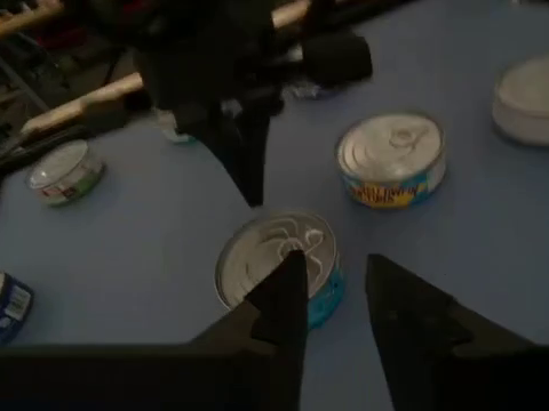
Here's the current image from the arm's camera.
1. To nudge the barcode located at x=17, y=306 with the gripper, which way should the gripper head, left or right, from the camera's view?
left
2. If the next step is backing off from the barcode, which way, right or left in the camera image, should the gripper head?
right
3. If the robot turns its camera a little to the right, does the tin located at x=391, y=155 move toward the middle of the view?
yes
